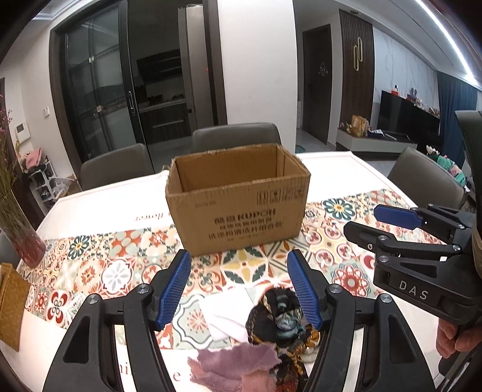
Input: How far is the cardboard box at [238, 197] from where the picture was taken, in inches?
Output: 10.9 inches.
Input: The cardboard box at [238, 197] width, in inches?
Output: 8.7 inches.
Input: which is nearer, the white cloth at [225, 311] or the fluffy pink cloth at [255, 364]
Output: The fluffy pink cloth.
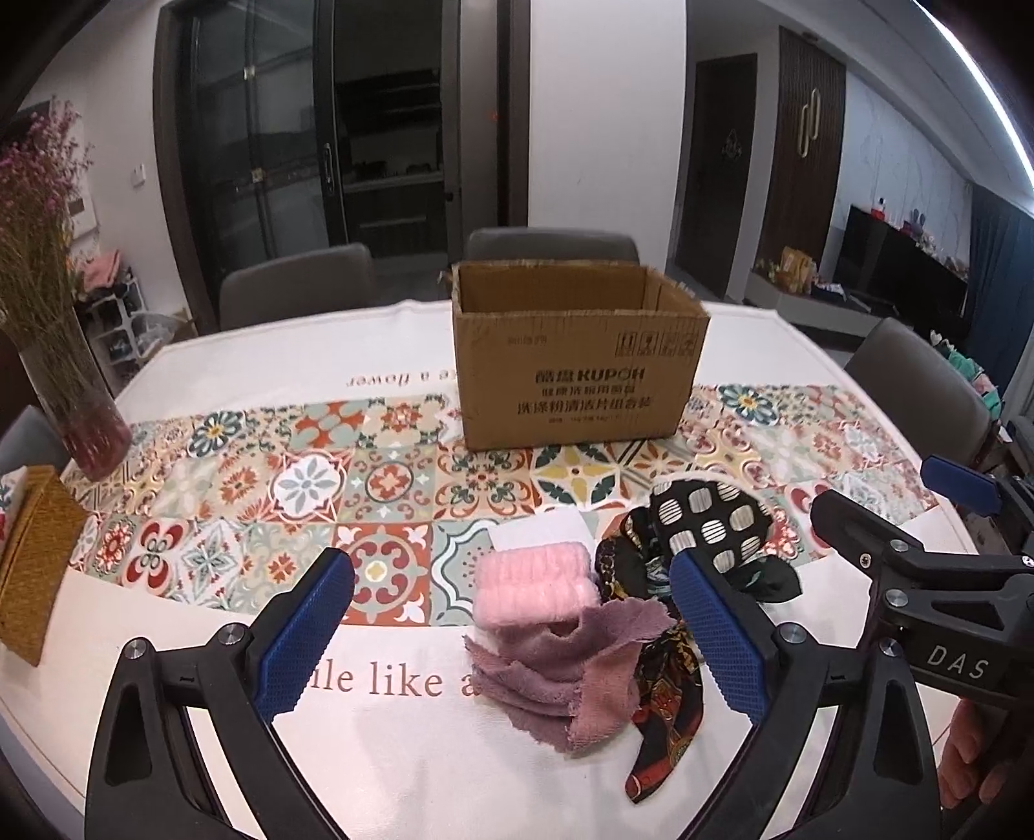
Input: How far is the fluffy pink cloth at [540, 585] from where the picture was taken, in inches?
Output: 9.2 inches.
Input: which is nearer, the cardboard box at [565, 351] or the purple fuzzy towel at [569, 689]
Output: The purple fuzzy towel.
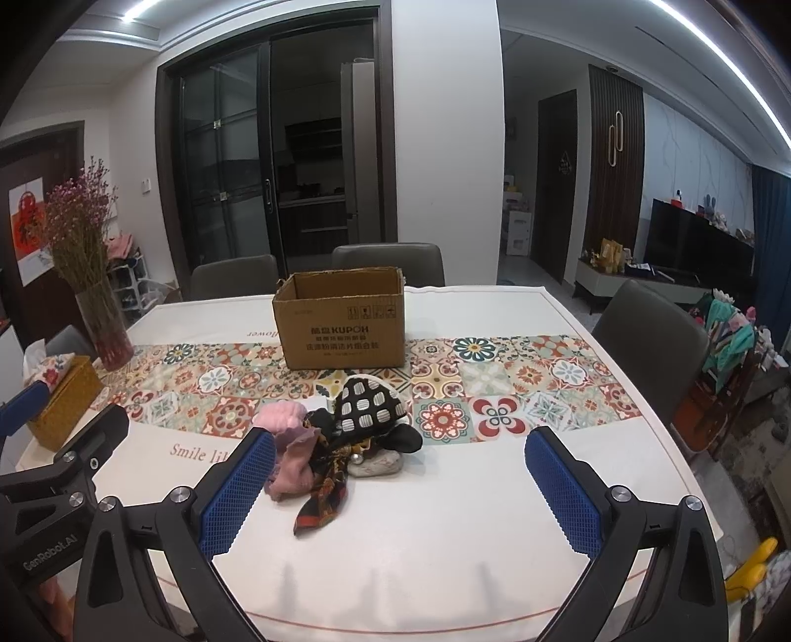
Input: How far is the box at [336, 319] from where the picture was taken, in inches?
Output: 20.2 inches.
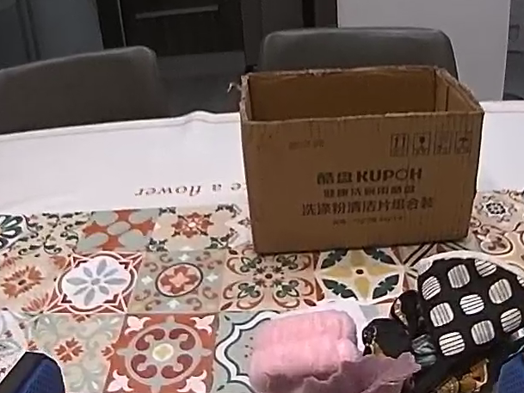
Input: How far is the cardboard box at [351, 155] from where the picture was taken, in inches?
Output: 19.2 inches.
